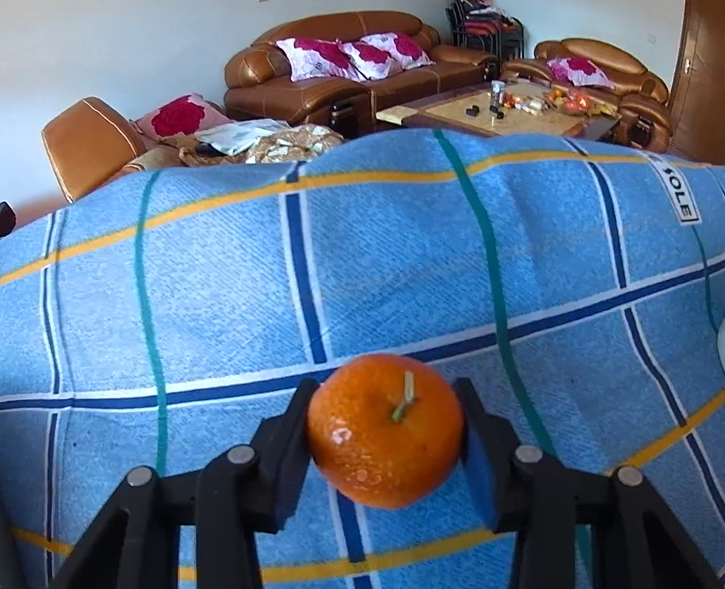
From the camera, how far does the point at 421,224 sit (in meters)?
0.14

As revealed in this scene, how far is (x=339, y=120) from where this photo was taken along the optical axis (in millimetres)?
1711

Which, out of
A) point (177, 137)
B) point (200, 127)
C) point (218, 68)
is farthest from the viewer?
point (218, 68)

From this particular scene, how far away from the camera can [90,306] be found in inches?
5.45

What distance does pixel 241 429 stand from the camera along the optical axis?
0.432 feet

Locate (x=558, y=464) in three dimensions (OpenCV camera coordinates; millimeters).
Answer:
(46, 40, 67)

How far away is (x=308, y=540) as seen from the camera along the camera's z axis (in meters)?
0.10

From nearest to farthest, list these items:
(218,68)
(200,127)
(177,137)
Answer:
(177,137) < (200,127) < (218,68)

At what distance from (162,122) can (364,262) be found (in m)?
1.75

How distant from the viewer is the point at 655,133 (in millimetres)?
1770

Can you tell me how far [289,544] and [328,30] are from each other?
2753mm

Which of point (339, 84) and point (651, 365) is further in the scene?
point (339, 84)

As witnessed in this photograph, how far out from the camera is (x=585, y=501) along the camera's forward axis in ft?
0.19

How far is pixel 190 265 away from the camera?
13.9cm

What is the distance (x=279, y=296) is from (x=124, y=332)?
8.2 centimetres

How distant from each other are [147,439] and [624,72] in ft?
12.00

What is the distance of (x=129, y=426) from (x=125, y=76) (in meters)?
2.33

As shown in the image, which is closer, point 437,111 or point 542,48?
point 437,111

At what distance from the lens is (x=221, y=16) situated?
1662mm

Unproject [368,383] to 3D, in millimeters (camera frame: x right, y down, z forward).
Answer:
(2, 24, 92)

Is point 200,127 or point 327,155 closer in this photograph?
point 327,155

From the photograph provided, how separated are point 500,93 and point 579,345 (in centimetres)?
155.3

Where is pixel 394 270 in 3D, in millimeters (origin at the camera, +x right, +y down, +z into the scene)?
(13, -9, 140)
